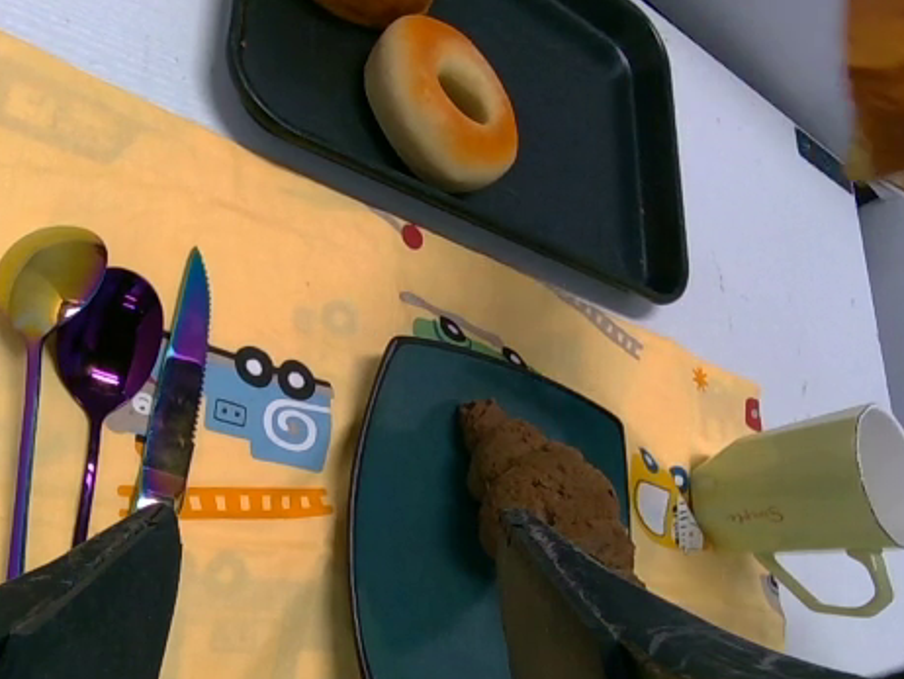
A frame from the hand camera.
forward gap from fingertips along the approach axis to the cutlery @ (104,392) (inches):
4.4
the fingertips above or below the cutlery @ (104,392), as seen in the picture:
below
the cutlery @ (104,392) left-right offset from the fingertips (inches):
3.6 to the left
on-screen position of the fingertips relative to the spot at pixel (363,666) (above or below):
above
